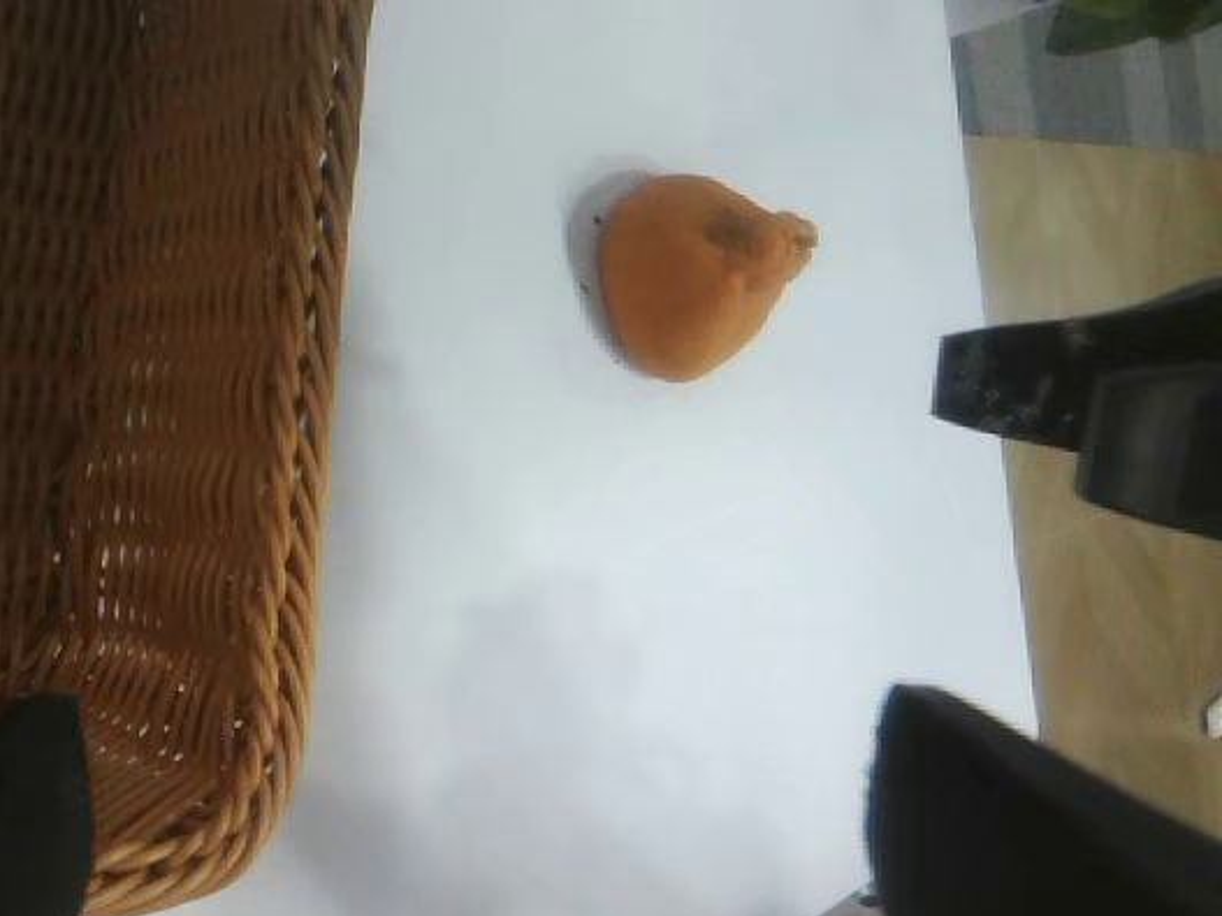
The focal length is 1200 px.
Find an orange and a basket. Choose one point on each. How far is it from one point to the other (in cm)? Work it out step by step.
Orange: pixel (689, 265), depth: about 45.3 cm
Basket: pixel (42, 418), depth: about 30.6 cm
Difference in the image plane: about 20.2 cm
Depth difference = 45.3 - 30.6 = 14.7 cm
Straight-line distance = sqrt(difference in the image plane^2 + depth difference^2) = sqrt(20.2^2 + 14.7^2) = 25.0 cm
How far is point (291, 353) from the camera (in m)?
0.265
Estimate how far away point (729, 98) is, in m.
0.526
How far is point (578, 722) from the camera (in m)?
0.455
